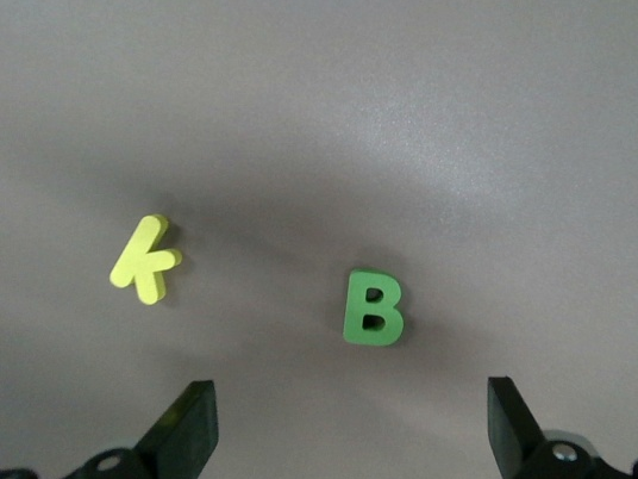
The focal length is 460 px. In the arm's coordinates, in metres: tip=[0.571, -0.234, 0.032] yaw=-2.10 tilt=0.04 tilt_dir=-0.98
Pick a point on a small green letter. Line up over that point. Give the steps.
Small green letter: at (374, 323)
Where the gripper would land: (356, 348)
Gap right in the picture ≈ 0.008 m
Gap up in the picture ≈ 0.012 m
Picture right, in the arm's axes = (cos(yaw), sin(yaw)) = (cos(-2.10), sin(-2.10)) = (-0.505, -0.863)
Picture up, in the arm's axes = (-sin(yaw), cos(yaw)) = (0.863, -0.505)
Move = gap right · picture right + gap up · picture up = 0.008 · (-0.505, -0.863) + 0.012 · (0.863, -0.505) = (0.006, -0.013) m
New position = tip + move = (0.571, -0.234) + (0.006, -0.013) = (0.577, -0.247) m
Length of the move = √(0.006² + (-0.013)²) = 0.014 m
Lined up already (within 0.02 m)? 0.014 < 0.02, so yes
